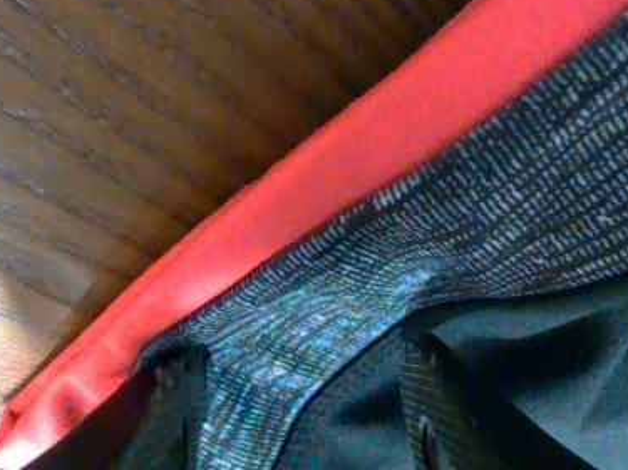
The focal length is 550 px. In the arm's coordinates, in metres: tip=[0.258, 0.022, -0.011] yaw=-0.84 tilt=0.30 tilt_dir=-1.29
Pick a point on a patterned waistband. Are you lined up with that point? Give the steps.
Patterned waistband: at (566, 154)
Spot straight below the gripper: (293, 352)
Gap right in the picture ~ 0.039 m
Gap up in the picture ~ 0.040 m
Picture right, in the arm's axes = (cos(yaw), sin(yaw)) = (cos(-0.84), sin(-0.84)) = (0.667, -0.745)
Picture up, in the arm's axes = (-sin(yaw), cos(yaw)) = (0.745, 0.667)
Move = gap right * picture right + gap up * picture up = 0.039 * (0.667, -0.745) + 0.040 * (0.745, 0.667) = (0.056, -0.002) m
Goal = tip + move = (0.258, 0.022) + (0.056, -0.002) = (0.314, 0.020) m
Length of the move = sqrt(0.056**2 + (-0.002)**2) = 0.056 m
Lined up (within 0.02 m)? 0.056 >= 0.02, so no
